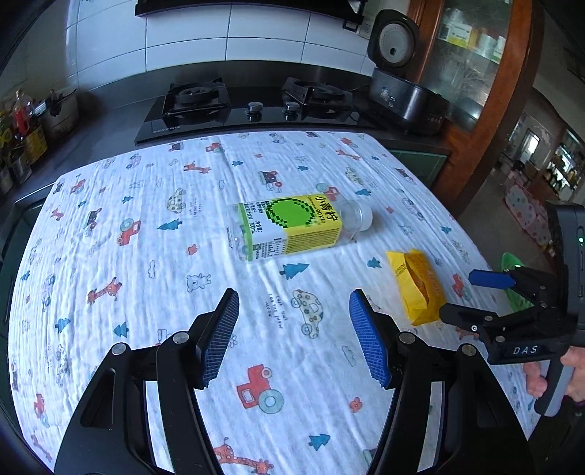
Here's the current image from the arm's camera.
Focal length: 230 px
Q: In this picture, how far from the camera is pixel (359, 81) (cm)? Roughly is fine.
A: It's 90 cm away.
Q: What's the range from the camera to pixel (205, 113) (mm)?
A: Estimated at 523 mm.
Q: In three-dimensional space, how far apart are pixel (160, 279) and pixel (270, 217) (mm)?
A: Roughly 132 mm in a straight line.
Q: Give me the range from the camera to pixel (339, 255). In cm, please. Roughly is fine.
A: Close to 26 cm.
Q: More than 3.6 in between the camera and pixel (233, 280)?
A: Yes.
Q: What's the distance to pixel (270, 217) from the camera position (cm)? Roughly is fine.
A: Roughly 22 cm from the viewpoint.
